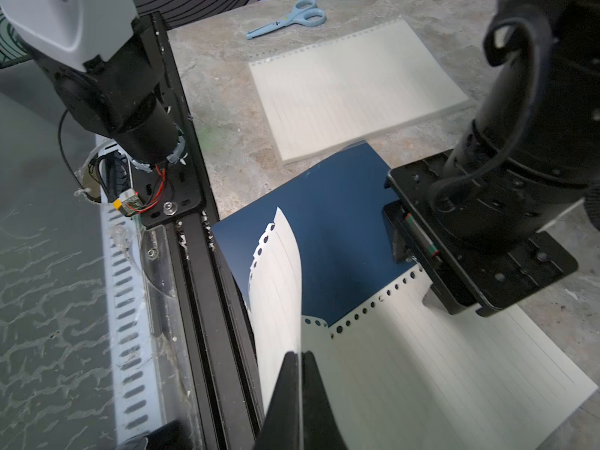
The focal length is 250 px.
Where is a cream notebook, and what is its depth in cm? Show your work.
Position in the image: (352, 85)
Edge pixels: (265, 115), (435, 59)
Size in the image = √((435 − 265)² + (115 − 59)²) = 179 px
True size ≈ 27.0 cm
Depth = focal length × true size ÷ size in the image = 250 × 27.0 ÷ 179 = 37.7 cm
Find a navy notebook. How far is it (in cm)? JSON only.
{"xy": [337, 202], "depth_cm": 28.7}
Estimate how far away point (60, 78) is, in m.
0.194
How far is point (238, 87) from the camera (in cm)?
37.8
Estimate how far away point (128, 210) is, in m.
0.280
